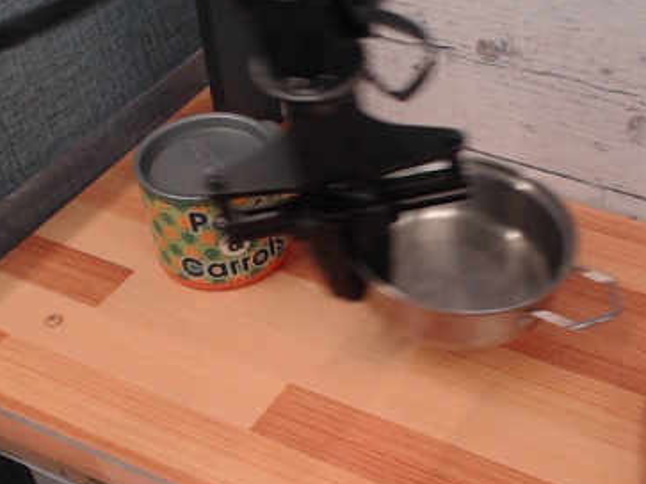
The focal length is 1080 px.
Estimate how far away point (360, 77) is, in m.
0.376
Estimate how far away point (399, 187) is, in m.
0.429
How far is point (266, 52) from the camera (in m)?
0.370
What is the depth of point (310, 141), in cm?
39.4
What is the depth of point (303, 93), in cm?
37.0
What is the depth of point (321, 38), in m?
0.360
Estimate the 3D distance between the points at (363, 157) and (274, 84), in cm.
4.5
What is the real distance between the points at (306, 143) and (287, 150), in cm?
3.1
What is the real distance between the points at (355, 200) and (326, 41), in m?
0.080
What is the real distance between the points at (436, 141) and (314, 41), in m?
0.072
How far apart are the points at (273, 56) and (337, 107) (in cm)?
2.9
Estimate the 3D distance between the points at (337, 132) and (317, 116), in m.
0.010
